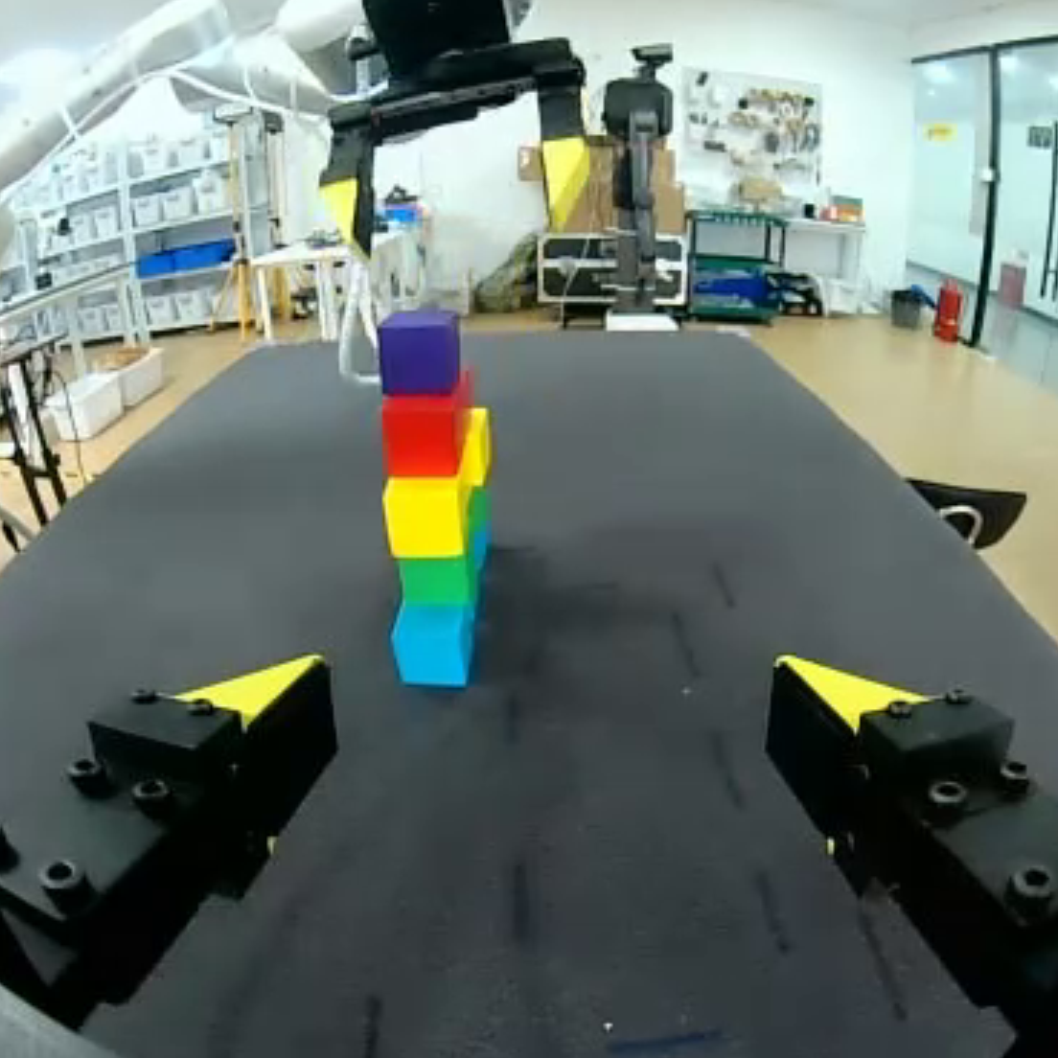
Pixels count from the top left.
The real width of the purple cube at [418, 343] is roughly 3.1 centimeters.
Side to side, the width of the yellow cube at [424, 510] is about 3.3 centimeters.
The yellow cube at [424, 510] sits 24.2 centimeters from the camera.
